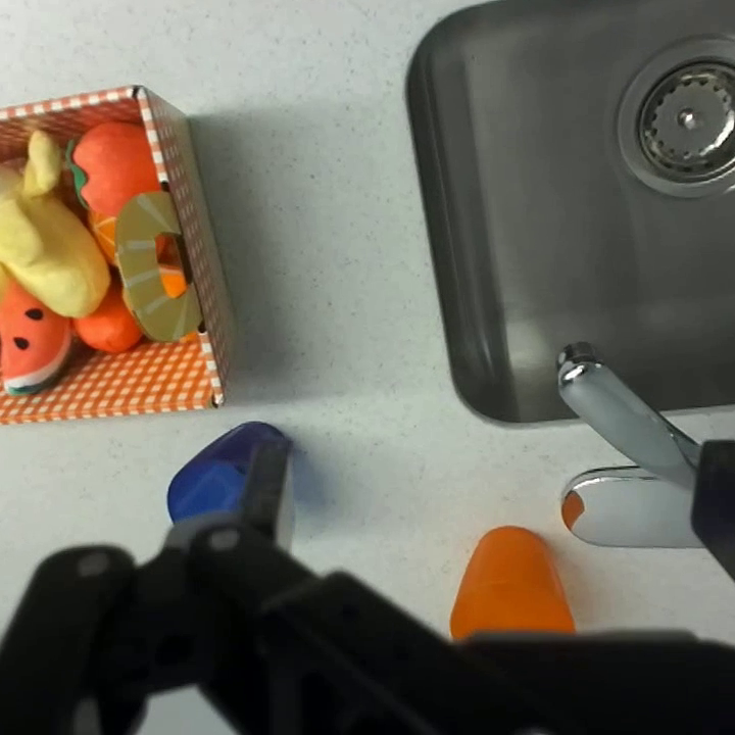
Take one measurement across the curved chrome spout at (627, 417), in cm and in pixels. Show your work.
True size ≈ 2.4 cm
Edge pixels: (607, 440), (643, 401)
Size in pixels = sqrt((643 - 607)^2 + (440 - 401)^2) = 53 px
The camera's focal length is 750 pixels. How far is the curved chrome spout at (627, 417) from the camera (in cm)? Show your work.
Depth = focal length * true size / size in pixels = 750 * 2.4 / 53 = 34.0 cm
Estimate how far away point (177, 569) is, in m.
0.115
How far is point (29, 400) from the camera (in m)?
0.479
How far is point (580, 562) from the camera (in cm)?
54.3
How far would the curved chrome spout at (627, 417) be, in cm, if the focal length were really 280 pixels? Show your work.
Depth = focal length * true size / size in pixels = 280 * 2.4 / 53 = 12.7 cm
